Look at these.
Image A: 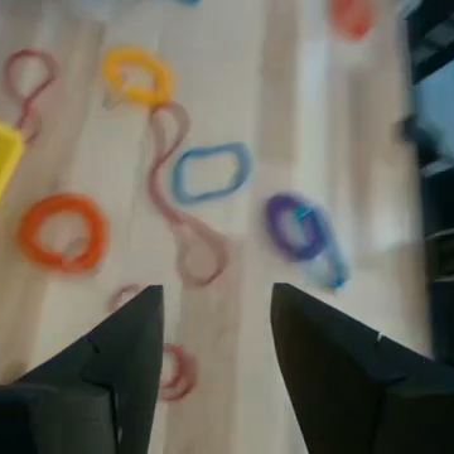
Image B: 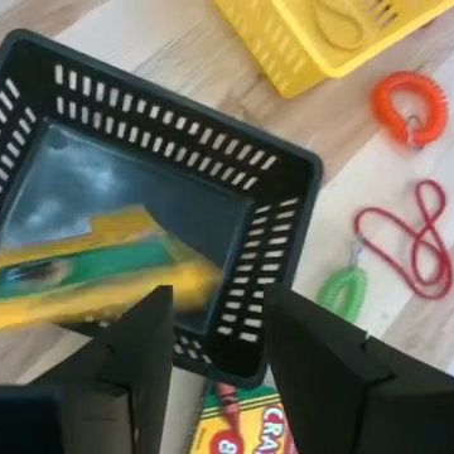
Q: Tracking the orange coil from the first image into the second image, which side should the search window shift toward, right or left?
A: Right.
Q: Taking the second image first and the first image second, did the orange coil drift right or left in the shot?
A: Left.
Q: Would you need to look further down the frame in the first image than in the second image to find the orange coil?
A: Yes.
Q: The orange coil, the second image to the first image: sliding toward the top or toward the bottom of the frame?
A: Toward the bottom.
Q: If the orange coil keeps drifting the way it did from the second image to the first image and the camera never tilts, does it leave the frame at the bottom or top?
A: Bottom.
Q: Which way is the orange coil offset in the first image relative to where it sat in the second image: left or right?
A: Left.
